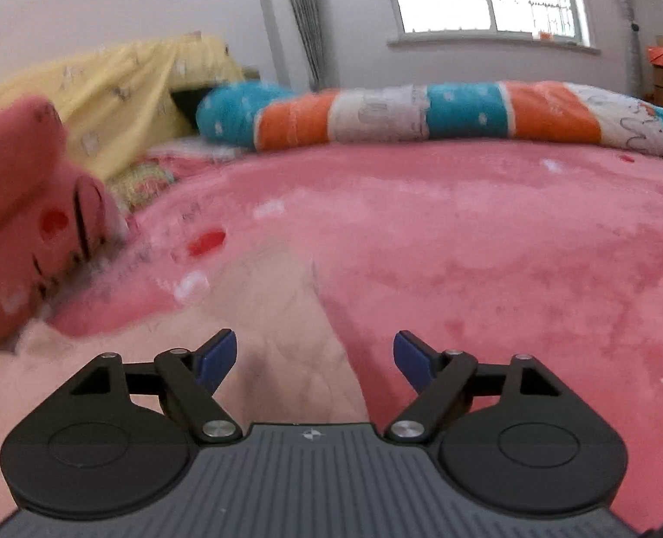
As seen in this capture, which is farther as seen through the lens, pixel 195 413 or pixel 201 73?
pixel 201 73

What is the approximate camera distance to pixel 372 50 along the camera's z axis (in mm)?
1868

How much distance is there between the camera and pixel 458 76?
1.771m

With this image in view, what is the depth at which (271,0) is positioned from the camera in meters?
1.689

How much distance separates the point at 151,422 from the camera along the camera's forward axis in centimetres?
5.6

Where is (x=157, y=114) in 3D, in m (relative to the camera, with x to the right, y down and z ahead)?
(-0.622, -0.557, 0.954)

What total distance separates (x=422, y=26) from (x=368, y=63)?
493mm

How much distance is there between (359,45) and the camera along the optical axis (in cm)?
187.5

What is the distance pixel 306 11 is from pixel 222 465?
2.452 m

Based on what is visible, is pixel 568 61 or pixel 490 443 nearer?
pixel 490 443

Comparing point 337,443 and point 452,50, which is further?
point 452,50

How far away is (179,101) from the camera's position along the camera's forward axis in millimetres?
1029

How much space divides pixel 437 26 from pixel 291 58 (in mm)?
1063

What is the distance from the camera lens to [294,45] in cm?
189.7

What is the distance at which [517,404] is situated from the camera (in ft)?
0.204

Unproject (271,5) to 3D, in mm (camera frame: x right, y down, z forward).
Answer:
(-420, -1860, 1712)

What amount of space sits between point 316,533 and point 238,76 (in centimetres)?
172.1
